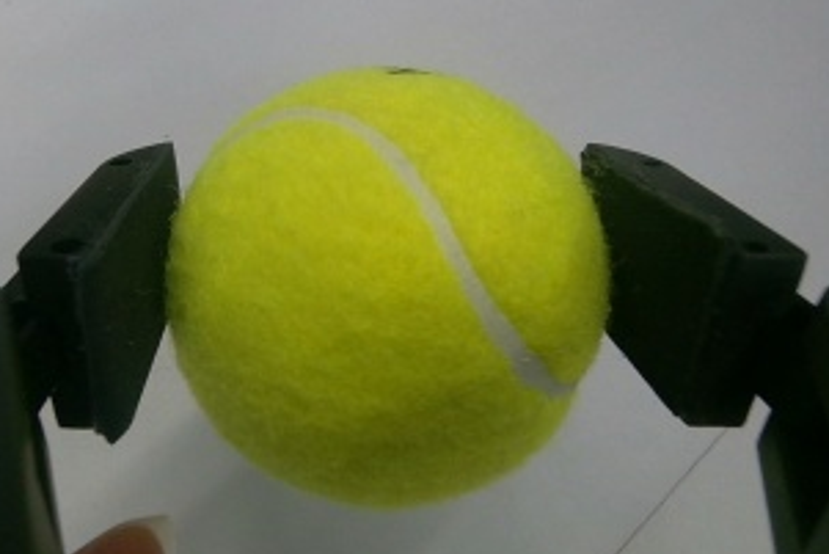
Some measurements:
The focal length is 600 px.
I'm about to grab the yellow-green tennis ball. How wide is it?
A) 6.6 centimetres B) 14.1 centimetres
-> A
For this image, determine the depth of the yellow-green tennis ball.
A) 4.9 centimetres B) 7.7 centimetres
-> B
